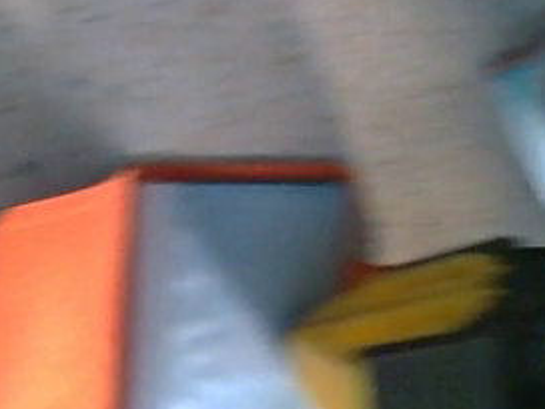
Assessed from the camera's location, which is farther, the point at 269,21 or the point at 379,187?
the point at 379,187

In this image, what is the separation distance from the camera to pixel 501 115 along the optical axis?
0.27m

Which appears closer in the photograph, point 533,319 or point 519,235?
point 533,319

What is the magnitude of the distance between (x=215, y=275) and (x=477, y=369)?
0.245 ft

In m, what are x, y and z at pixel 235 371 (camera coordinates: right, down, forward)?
(-0.011, 0.047, 0.228)

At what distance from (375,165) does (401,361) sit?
0.244 ft

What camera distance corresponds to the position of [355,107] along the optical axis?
0.24 m

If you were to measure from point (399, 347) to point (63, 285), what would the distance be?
0.09 m

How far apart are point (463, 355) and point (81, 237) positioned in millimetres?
101

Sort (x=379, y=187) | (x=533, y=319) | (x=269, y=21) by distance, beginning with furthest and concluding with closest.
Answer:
(x=379, y=187), (x=269, y=21), (x=533, y=319)

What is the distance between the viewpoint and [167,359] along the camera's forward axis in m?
0.22

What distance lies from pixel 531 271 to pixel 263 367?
80 millimetres

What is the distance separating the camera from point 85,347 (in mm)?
212

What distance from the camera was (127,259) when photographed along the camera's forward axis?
214mm

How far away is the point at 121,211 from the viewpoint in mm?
212

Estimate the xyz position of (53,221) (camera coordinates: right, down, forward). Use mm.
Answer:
(-58, 4, 206)

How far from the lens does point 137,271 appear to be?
0.707 feet

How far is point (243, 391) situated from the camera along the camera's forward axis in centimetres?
23.0

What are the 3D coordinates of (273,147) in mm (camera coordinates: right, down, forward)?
(0, -17, 234)

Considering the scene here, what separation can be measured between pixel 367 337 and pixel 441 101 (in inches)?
3.46

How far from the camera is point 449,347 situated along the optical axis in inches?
7.37

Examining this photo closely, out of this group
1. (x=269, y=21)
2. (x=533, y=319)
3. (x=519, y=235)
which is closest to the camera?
(x=533, y=319)

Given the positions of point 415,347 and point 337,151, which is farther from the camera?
point 337,151
